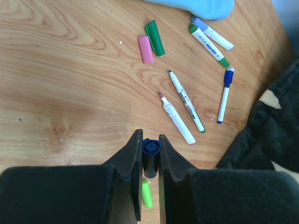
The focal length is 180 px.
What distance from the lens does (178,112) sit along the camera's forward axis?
0.277 metres

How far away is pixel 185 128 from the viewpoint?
0.905 ft

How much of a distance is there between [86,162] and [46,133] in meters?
0.051

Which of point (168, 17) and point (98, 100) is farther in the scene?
point (168, 17)

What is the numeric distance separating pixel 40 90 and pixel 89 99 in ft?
0.146

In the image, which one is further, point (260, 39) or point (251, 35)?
point (260, 39)

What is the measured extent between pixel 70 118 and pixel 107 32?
95 millimetres

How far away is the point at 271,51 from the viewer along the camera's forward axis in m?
0.516

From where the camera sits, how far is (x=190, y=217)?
4.1 centimetres

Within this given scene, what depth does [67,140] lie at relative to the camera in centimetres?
17.5

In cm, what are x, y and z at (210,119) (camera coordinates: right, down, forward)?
(10.6, 0.9, 33.7)

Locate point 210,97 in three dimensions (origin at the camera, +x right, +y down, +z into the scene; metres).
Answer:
(0.104, -0.029, 0.329)

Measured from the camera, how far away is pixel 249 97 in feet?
1.468

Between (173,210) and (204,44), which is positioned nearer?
(173,210)

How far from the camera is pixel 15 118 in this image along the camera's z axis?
0.479ft

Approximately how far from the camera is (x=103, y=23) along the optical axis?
18.5 cm

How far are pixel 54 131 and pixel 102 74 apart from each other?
0.073 metres
